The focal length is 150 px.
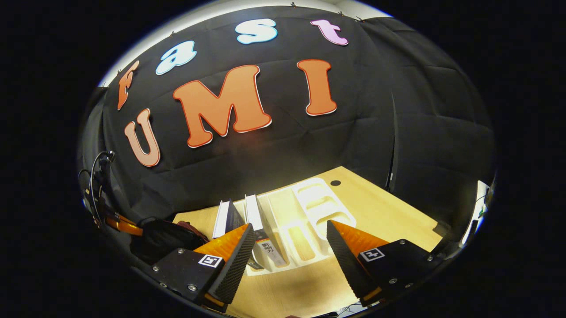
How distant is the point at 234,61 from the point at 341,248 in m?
0.65

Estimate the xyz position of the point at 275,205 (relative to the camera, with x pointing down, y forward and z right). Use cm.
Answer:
(16.0, 45.5, -2.6)

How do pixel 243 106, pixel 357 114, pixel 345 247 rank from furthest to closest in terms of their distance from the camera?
1. pixel 357 114
2. pixel 243 106
3. pixel 345 247

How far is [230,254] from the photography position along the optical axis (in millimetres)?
80

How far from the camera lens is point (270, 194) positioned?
1.433 feet

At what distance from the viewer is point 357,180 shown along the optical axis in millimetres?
665

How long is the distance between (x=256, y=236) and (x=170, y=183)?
0.59 m

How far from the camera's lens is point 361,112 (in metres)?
0.64

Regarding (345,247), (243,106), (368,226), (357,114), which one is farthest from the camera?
(357,114)

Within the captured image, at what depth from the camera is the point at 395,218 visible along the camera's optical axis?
362 millimetres

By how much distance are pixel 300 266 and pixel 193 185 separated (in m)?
0.61

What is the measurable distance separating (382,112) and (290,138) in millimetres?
616

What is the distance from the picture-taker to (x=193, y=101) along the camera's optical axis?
16.41 inches

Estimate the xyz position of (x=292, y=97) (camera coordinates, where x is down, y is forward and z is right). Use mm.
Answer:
(-298, 522, 36)

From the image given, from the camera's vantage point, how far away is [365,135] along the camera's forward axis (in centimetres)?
70.6

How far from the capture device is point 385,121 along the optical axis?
2.284ft

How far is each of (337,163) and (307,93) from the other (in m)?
0.46

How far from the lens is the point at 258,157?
24.35 inches

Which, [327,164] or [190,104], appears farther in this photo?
[327,164]

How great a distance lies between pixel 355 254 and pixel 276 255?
322 mm

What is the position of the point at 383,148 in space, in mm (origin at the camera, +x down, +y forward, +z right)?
(-108, 786, 668)

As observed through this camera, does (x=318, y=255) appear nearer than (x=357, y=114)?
Yes

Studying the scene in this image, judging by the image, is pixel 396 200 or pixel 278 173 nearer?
pixel 396 200
